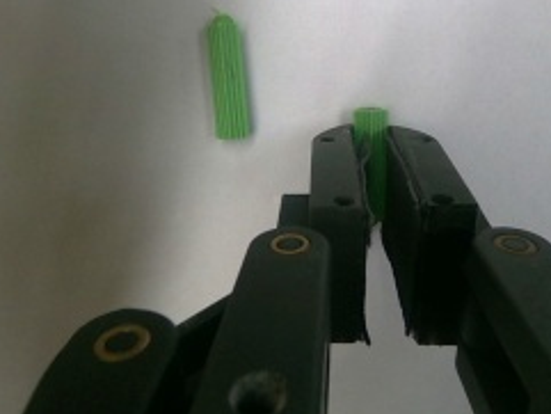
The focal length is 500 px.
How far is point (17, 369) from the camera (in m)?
0.127
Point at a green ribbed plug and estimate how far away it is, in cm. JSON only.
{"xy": [229, 99], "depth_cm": 10.8}
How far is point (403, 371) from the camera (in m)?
0.121
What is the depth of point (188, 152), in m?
0.113
